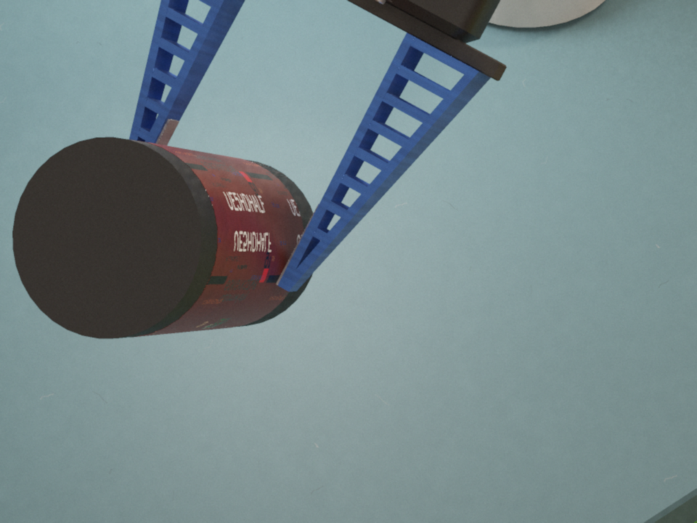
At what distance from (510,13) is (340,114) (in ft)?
0.391

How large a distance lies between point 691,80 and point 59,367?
0.394 metres

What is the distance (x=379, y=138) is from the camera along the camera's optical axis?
108.2cm

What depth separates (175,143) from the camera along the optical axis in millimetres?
1083

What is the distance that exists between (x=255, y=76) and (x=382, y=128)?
1.567ft

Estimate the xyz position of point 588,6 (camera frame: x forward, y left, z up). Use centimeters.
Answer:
(113.6, -13.9, 14.8)

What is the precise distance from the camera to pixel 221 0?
26.00 inches

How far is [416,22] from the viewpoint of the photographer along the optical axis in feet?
2.122

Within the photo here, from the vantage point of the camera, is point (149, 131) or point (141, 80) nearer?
point (149, 131)

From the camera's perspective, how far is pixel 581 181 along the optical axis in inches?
41.67

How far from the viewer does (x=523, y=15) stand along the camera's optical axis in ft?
3.695

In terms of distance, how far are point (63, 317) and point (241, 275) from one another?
0.205 ft

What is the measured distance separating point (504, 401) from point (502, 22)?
0.268 m

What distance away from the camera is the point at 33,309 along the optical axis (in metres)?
1.007

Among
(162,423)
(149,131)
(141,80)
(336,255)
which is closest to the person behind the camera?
(149,131)

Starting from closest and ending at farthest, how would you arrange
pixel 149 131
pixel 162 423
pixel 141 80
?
pixel 149 131, pixel 162 423, pixel 141 80

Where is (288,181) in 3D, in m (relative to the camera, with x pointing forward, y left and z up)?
(0.695, 0.021, 0.029)

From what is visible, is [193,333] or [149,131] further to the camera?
[193,333]

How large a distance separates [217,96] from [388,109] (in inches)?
18.03

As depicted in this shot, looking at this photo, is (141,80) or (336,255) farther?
(141,80)

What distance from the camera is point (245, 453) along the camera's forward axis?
94.6 centimetres

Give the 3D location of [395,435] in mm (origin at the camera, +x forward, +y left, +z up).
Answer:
(951, -23, -85)

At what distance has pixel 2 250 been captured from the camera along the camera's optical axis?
1.034 m
